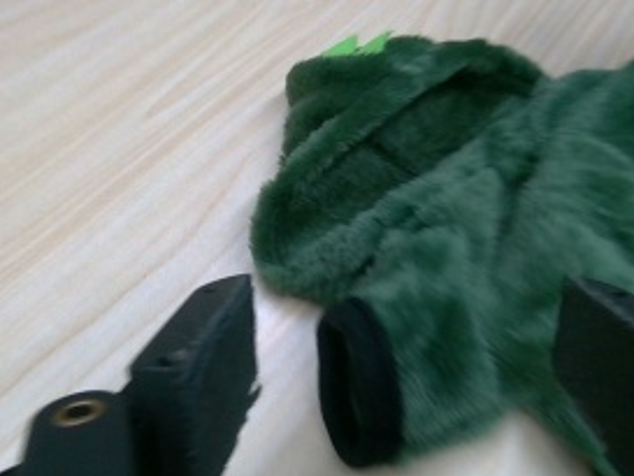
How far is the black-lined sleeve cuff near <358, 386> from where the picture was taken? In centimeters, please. 13.7 centimeters.
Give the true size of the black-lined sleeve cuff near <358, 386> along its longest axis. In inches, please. 1.9 inches.
